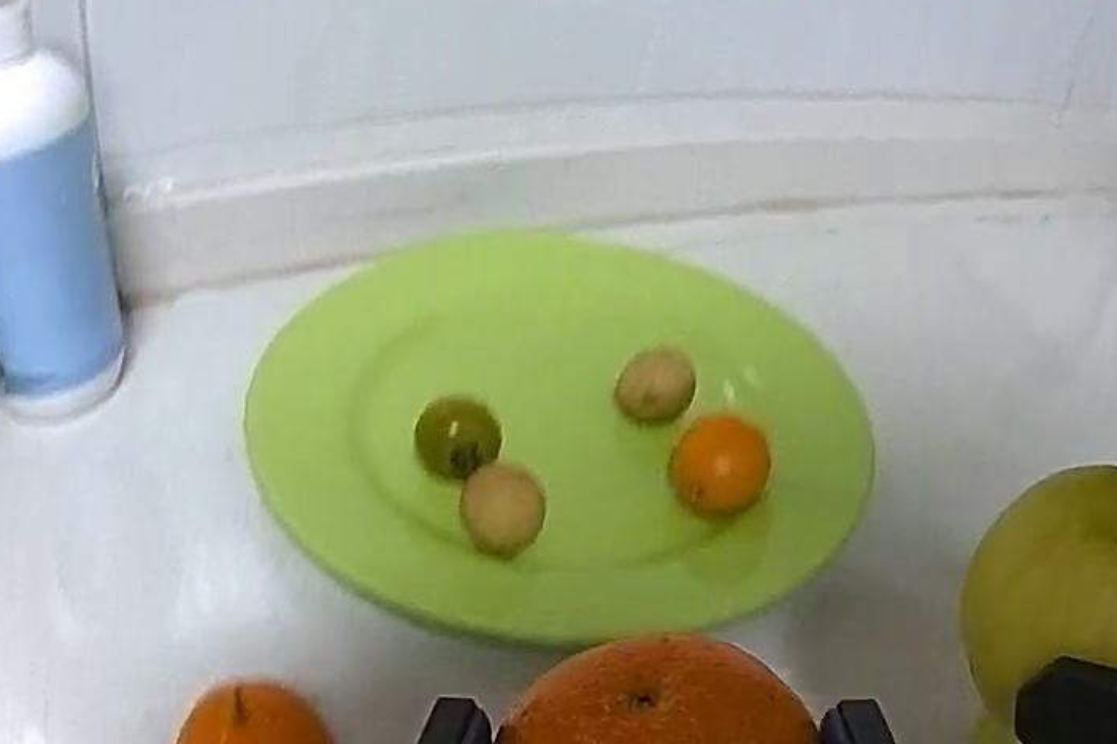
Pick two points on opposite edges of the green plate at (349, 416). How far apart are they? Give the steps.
Physical size ≈ 21.9 cm
Opposite edges: (245, 402), (875, 481)
Size in pixels = sqrt((875 - 245)^2 + (481 - 402)^2) = 635 px
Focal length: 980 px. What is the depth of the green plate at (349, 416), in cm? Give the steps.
Distance from the camera = focal length * physical size / size in pixels = 980 * 21.9 / 635 = 33.8 cm
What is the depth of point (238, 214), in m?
0.385
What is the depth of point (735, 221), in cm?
50.6
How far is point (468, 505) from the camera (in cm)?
29.0
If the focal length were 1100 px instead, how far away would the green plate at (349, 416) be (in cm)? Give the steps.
Distance from the camera = focal length * physical size / size in pixels = 1100 * 21.9 / 635 = 37.9 cm
